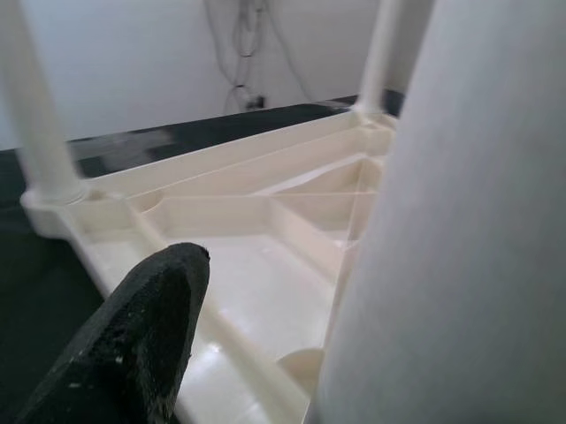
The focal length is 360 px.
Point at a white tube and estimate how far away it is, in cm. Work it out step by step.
Position in the image: (54, 181)
Edge pixels: (8, 110), (50, 96)
Size in pixels = sqrt((50 - 8)^2 + (110 - 96)^2) = 44 px
Actual size ≈ 3.4 cm
Distance from the camera = focal length * actual size / size in pixels = 360 * 3.4 / 44 = 27.8 cm
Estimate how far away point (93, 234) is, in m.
0.306
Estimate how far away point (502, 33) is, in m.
0.065
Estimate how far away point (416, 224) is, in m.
0.060
